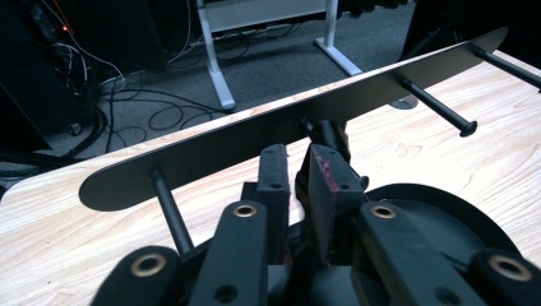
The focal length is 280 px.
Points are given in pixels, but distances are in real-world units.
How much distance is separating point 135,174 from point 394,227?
0.280 feet

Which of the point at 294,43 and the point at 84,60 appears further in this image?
the point at 294,43

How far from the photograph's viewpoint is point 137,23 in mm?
1287

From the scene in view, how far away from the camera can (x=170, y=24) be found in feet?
5.385

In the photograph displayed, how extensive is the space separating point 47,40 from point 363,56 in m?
1.677

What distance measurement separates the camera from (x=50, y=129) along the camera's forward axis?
1228 mm

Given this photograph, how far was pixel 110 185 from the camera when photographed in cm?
9.7

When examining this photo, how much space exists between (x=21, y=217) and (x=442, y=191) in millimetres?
460

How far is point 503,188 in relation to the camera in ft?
1.013

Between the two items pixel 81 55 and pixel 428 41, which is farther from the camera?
pixel 81 55

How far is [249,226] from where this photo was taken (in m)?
0.064

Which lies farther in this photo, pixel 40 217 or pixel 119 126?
pixel 119 126

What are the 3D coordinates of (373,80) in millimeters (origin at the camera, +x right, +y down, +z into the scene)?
(49, -35, 133)

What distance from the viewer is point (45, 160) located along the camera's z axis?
3.652ft

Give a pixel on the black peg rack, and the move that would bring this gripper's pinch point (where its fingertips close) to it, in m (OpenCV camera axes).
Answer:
[274,130], offset (-0.008, -0.016, -0.007)

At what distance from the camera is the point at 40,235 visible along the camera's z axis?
0.299m

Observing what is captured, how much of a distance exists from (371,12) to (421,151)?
7.080 ft

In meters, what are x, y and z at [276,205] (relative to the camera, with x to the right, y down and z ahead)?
(0.002, 0.015, 0.078)
